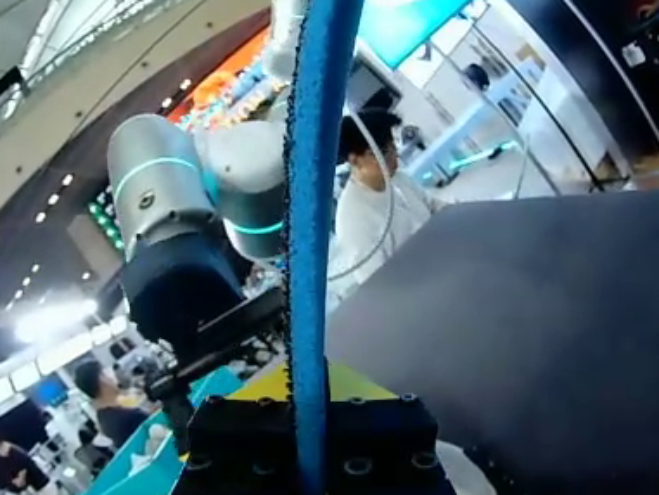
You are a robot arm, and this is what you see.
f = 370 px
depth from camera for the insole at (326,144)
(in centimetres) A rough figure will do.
6 centimetres
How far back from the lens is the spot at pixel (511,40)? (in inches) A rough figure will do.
94 inches
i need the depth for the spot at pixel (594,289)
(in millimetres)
280 millimetres
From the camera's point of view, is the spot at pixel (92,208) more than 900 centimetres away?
no
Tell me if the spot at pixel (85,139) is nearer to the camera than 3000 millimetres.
no
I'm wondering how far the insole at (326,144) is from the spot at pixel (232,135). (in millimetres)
349 millimetres
